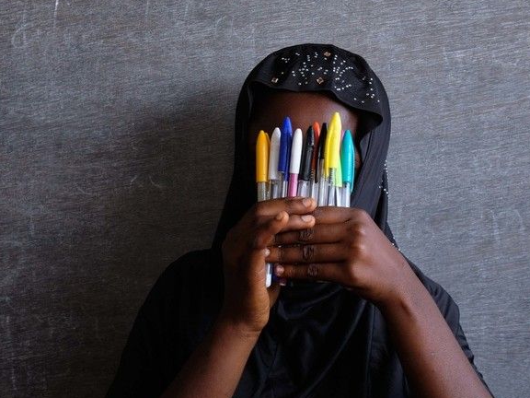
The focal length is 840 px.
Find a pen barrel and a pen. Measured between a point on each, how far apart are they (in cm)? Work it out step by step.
Pen barrel: pixel (264, 197), depth ≈ 87.0 cm
Pen: pixel (332, 158), depth ≈ 85.3 cm
Gap across the image ≈ 8.1 cm
Depth gap = 87.0 − 85.3 = 1.7 cm
Straight-line distance = √(gap across the image² + depth gap²) = √(8.1² + 1.7²) = 8.3 cm
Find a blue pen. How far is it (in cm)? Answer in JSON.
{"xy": [284, 156], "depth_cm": 85.9}
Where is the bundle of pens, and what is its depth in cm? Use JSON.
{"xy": [305, 166], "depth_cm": 86.1}
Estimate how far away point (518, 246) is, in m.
1.21
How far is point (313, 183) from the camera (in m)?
0.87
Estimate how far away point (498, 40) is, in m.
1.20
